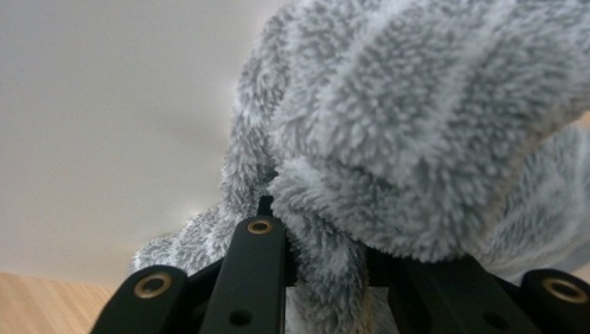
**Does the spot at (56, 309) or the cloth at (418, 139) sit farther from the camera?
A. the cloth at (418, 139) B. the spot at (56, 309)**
B

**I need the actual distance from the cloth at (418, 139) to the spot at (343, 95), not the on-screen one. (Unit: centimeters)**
1.8cm

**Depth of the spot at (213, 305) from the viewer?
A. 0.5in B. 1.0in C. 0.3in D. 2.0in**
D

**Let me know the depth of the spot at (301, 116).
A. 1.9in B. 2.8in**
B

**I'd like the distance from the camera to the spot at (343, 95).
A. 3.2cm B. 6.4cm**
B

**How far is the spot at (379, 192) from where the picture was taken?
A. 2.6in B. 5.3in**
A

